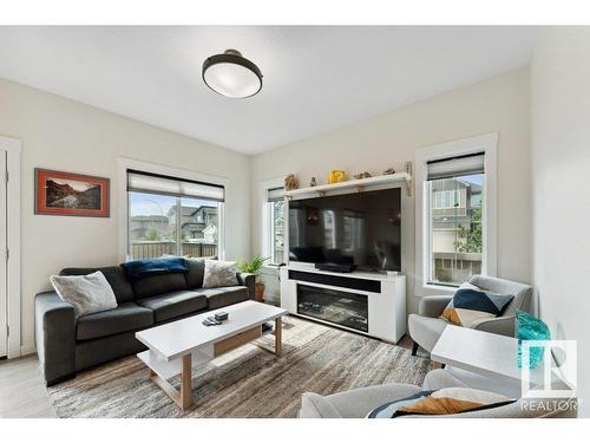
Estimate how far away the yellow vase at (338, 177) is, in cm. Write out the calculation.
Endpoints: (328, 177), (346, 177)
Actual size ≈ 25.6 cm
Size in pixels = 346 − 328 = 18 px
Focal length ≈ 250 px
Distance = focal length × actual size ÷ size in pixels = 250 × 25.6 ÷ 18 = 355.6 cm
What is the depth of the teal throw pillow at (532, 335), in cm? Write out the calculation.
Endpoints: (532, 314), (532, 368)
Actual size ≈ 27.7 cm
Size in pixels = 368 − 314 = 54 px
Distance = focal length × actual size ÷ size in pixels = 250 × 27.7 ÷ 54 = 128.2 cm
